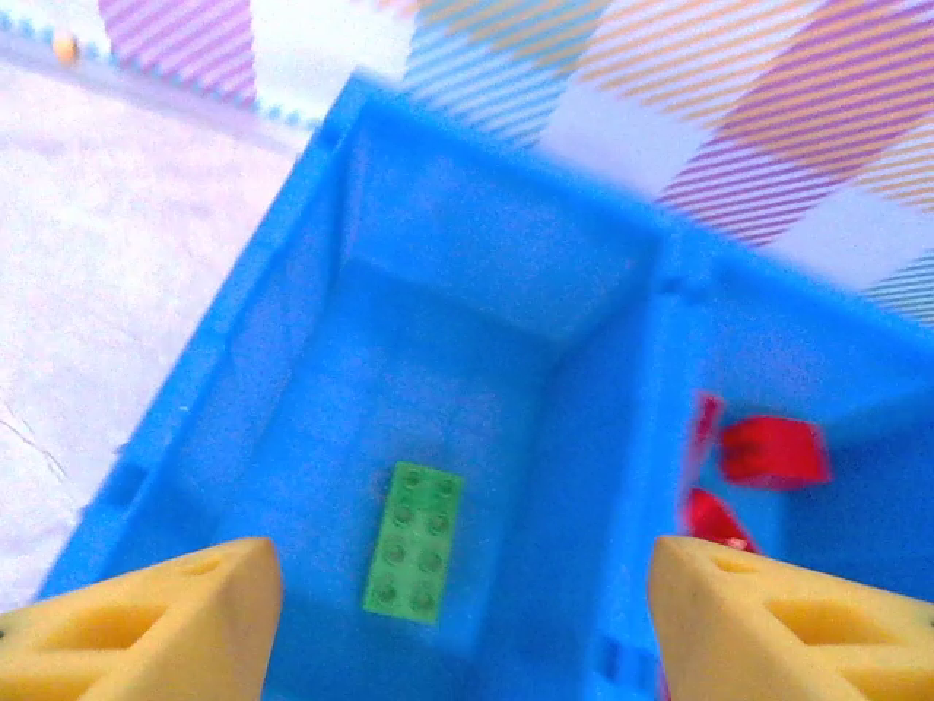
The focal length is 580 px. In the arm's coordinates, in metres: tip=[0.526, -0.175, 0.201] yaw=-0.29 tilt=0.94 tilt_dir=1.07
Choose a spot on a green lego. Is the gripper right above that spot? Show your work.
Green lego: pixel (416, 532)
Going straight down, the gripper lands at: (345, 606)
Gap right in the image ≈ 0.026 m
Gap up in the image ≈ 0.030 m
Image right, in the arm's axes = (cos(yaw), sin(yaw)) = (cos(-0.29), sin(-0.29)) = (0.958, -0.286)
Image up, in the arm's axes = (-sin(yaw), cos(yaw)) = (0.286, 0.958)
Move = gap right × image right + gap up × image up = 0.026 × (0.958, -0.286) + 0.030 × (0.286, 0.958) = (0.033, 0.021) m
Goal = tip + move = (0.526, -0.175) + (0.033, 0.021) = (0.559, -0.154) m
Distance to move = √(0.033² + 0.021²) = 0.039 m
Lined up (within 0.02 m)? 0.039 ≥ 0.02, so no
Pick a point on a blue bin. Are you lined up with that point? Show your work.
Blue bin: pixel (445, 303)
Going straight down, the gripper lands at: (345, 606)
Gap right in the image ≈ 0.041 m
Gap up in the image ≈ 0.153 m
Image right, in the arm's axes = (cos(yaw), sin(yaw)) = (cos(-0.29), sin(-0.29)) = (0.958, -0.286)
Image up, in the arm's axes = (-sin(yaw), cos(yaw)) = (0.286, 0.958)
Move = gap right × image right + gap up × image up = 0.041 × (0.958, -0.286) + 0.153 × (0.286, 0.958) = (0.083, 0.135) m
Goal = tip + move = (0.526, -0.175) + (0.083, 0.135) = (0.609, -0.040) m
Distance to move = √(0.083² + 0.135²) = 0.158 m
Lined up (within 0.02 m)? 0.158 ≥ 0.02, so no
